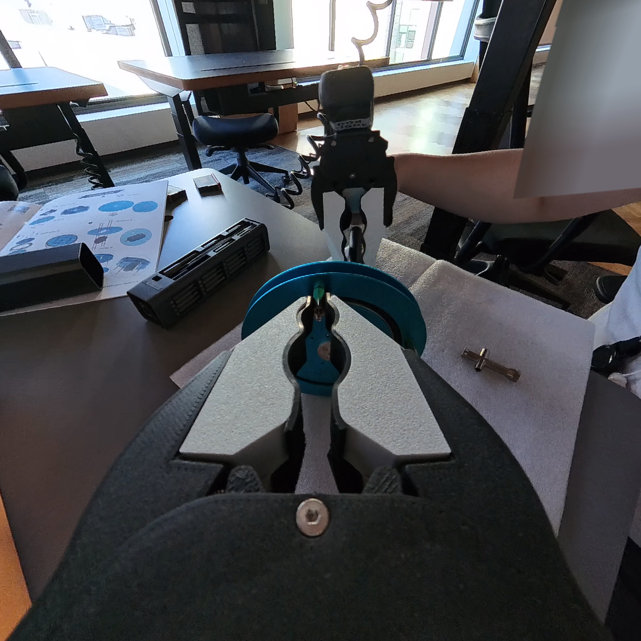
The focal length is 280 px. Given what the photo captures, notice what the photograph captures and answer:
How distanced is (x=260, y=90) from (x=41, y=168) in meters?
2.117

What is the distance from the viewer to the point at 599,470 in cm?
18.9

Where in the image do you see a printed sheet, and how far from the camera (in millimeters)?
(97, 224), 407 millimeters

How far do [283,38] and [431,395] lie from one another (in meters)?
3.998

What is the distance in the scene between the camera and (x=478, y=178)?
13.85 inches

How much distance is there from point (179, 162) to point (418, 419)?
3.141 meters

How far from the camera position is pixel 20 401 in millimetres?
230

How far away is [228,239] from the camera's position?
32.8 centimetres

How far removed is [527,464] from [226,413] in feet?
0.715

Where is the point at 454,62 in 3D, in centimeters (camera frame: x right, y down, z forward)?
(226.2, -432.8, 473.0)

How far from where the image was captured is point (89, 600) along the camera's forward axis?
4.1 centimetres

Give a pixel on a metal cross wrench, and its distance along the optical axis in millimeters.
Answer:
(490, 365), 239 millimeters

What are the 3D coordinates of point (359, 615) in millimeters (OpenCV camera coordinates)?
(6, 42, 39)

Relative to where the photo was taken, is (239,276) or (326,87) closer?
(326,87)

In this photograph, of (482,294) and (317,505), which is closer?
(317,505)

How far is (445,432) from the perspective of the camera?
68 mm

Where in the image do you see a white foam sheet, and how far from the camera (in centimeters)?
(492,332), 27.2 centimeters

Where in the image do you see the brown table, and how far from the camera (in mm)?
[61, 368], 252 mm

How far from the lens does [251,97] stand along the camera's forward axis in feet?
4.010

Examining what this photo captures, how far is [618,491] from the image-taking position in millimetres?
181

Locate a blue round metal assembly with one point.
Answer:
(397, 300)

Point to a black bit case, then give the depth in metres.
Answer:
[201,275], 0.292 metres

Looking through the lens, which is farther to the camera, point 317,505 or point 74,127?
point 74,127
